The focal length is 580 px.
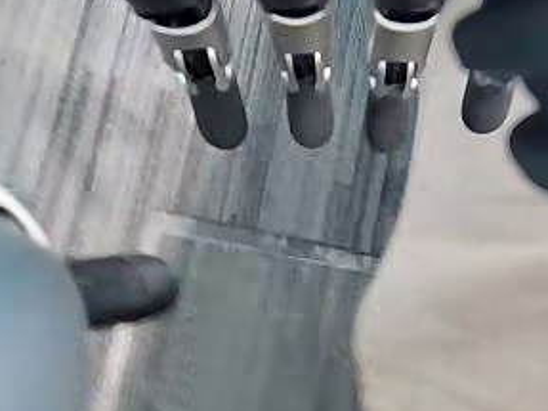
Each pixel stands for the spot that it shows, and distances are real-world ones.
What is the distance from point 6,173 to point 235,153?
0.20 meters

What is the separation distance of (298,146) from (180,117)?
124 millimetres

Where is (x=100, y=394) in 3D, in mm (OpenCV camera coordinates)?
(-151, 166, 543)

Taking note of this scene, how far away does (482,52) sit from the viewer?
65 mm

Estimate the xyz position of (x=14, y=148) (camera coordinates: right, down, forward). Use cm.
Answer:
(-22.8, -5.2, 54.1)

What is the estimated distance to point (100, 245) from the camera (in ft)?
1.82

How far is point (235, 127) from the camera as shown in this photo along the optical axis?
17.3cm

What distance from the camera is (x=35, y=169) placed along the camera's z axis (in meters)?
0.54

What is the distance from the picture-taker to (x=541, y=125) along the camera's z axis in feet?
0.21

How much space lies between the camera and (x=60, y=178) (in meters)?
0.55

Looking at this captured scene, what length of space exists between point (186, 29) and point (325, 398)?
52.4 centimetres

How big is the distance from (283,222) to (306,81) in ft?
1.42

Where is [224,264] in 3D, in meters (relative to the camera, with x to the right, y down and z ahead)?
(-0.047, 0.057, 0.580)

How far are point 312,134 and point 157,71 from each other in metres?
0.42

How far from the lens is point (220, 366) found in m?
0.57

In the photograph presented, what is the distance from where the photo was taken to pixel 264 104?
604 mm

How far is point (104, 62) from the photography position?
1.859ft
